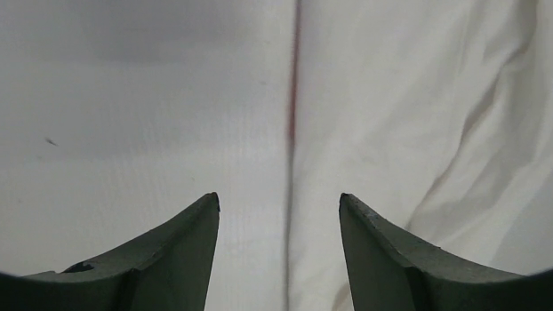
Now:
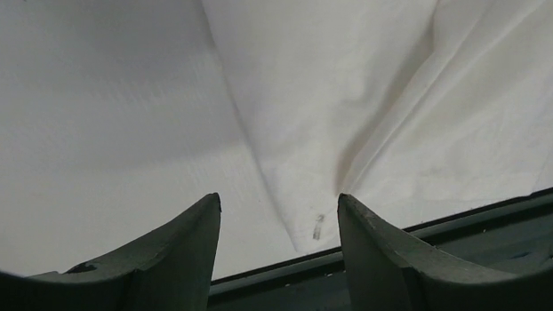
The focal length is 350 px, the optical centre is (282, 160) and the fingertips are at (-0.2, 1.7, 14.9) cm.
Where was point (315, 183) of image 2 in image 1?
[320, 305]
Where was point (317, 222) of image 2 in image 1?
out of view
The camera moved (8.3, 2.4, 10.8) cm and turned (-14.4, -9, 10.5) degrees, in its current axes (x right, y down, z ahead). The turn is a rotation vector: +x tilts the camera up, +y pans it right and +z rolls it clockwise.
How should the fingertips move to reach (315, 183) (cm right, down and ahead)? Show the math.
Same point in image 1: (320, 305)
Lens distortion: small
With the camera's turn undone = (320, 305) rotated by (14.4, 9, -10.5) degrees = (390, 199)
Shift in x = 390 - 315 = 75 px
Pixels from centre = 390 - 282 = 108 px
Depth = (focal length * move right - pixels from centre * move ahead) / shift = (350 * 8.3 - 108 * 10.8) / 75 = (2905 - 1166.4) / 75 = 1738.6 / 75 = 23.2 cm
Right of the camera = (x - centre x) * depth / focal length = (315 - 282) * 23.2 / 350 = 2.2 cm
Down from the camera = (y - centre y) * depth / focal length = (183 - 160) * 23.2 / 350 = 1.5 cm
Offset = (right, down, depth) - fingertips = (2.2, 1.5, 23.2) - (-0.2, 1.7, 14.9) = (2.4, -0.2, 8.3) cm
Would closing now pinch that exact spot? no
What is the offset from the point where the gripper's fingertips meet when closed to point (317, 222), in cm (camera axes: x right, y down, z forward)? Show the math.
Same point in image 1: out of view, so can't triangulate
Estimated depth: about 23.8 cm
Right of the camera = (x - centre x) * depth / focal length = (317 - 282) * 23.8 / 350 = 2.4 cm
Down from the camera = (y - centre y) * depth / focal length = (222 - 160) * 23.8 / 350 = 4.2 cm
Offset = (right, down, depth) - fingertips = (2.4, 4.2, 23.8) - (-0.2, 1.7, 14.9) = (2.6, 2.5, 8.9) cm
Would closing now pinch that exact spot? no
